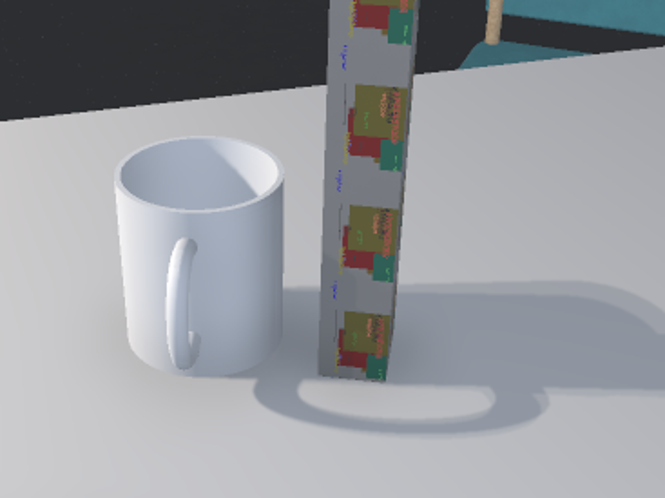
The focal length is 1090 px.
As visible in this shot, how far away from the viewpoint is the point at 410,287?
0.626m

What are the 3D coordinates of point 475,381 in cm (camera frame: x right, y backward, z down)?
(7.2, -55.2, 6.7)

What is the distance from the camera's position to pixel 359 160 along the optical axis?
1.598 feet

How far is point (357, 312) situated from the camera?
52.8cm

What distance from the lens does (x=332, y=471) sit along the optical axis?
491 mm

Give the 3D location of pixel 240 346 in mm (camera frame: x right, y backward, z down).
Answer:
(-46, -545, 49)

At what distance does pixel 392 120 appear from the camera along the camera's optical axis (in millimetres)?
475

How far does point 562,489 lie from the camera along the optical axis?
1.595 ft

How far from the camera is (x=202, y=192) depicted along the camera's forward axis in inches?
22.96

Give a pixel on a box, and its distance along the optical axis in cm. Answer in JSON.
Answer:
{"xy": [366, 156], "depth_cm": 48.6}

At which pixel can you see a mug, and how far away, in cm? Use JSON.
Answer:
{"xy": [207, 245], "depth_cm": 50.8}

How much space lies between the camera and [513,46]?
2.255 m
